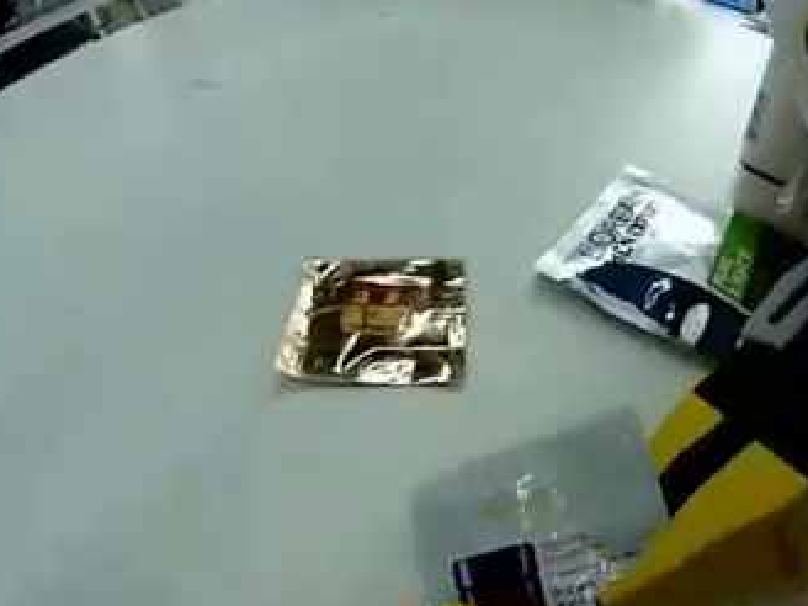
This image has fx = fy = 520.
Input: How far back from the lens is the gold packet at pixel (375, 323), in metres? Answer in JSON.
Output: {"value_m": 0.185}
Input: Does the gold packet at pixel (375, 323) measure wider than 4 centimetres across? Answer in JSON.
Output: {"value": true}
